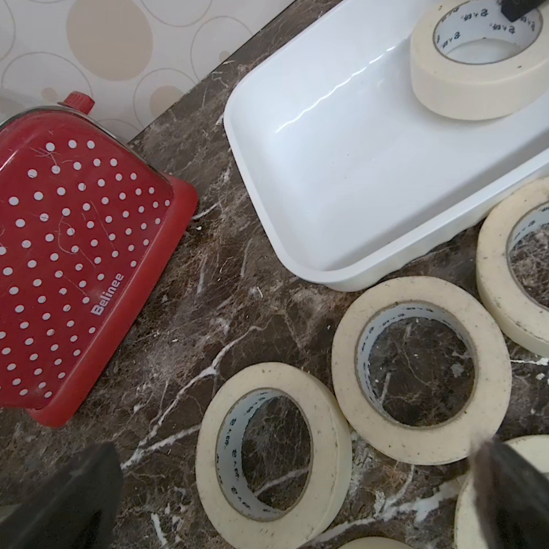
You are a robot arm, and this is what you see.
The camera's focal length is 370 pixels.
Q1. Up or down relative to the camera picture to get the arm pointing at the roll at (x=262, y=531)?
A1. Down.

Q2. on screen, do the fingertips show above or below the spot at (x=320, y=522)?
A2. Above.

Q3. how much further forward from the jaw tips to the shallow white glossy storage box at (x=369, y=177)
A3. Roughly 0.291 m.

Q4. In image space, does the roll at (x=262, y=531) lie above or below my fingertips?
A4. Below.

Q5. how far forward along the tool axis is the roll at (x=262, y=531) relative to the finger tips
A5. Roughly 0.081 m.

